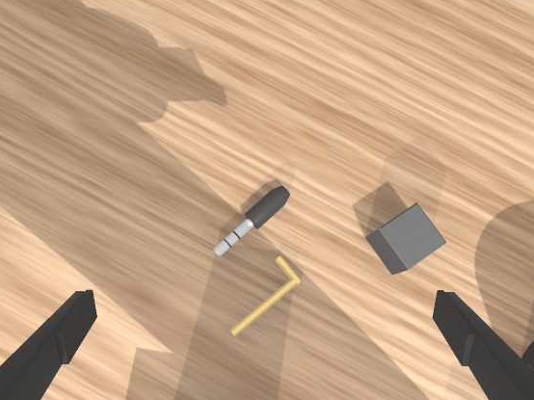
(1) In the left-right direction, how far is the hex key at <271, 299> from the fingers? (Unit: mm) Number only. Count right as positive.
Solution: +5
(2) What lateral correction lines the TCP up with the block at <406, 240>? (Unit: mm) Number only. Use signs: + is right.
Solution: +83
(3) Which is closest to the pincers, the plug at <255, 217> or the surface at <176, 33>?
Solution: plug at <255, 217>
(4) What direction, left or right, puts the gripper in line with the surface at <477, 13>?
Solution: right
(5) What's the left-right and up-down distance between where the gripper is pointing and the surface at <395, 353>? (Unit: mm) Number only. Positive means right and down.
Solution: (+82, +117)
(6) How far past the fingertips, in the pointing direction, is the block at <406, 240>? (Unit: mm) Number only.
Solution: 144
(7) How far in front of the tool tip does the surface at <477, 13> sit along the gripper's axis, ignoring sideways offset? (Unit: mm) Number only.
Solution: 272
